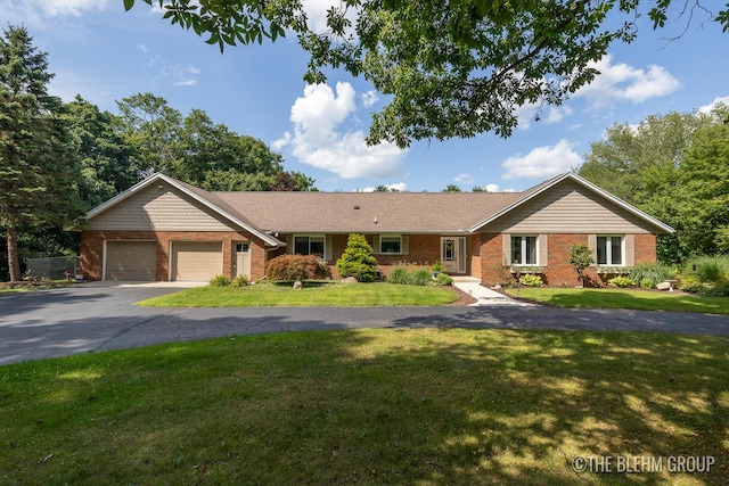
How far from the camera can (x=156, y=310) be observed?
1034cm

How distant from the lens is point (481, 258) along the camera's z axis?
58.4ft

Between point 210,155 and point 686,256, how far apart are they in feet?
147

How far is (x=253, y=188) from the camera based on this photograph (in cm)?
3619

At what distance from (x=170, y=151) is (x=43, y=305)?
108 ft

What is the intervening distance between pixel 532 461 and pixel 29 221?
2368cm

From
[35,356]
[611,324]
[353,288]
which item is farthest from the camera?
[353,288]

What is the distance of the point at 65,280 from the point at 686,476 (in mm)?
24190

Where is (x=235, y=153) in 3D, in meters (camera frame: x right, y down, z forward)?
(-15.94, -11.10, 41.41)

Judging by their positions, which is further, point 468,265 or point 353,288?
point 468,265

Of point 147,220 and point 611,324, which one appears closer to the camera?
point 611,324

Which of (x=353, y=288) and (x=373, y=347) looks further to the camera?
(x=353, y=288)

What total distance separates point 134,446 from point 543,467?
3.65 meters

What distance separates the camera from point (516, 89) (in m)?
7.86

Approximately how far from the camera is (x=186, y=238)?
18.1 metres

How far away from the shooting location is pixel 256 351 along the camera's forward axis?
6.02 meters

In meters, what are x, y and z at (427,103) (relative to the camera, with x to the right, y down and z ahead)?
(1.52, -3.37, 8.07)

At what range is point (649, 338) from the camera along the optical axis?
701cm

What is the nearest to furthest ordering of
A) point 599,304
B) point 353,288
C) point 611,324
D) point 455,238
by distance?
1. point 611,324
2. point 599,304
3. point 353,288
4. point 455,238

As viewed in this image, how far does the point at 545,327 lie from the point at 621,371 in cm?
322

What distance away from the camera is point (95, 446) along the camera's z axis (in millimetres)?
3104

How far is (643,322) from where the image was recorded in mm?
8781

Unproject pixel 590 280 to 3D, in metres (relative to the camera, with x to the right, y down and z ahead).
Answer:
(11.60, 1.93, 17.22)
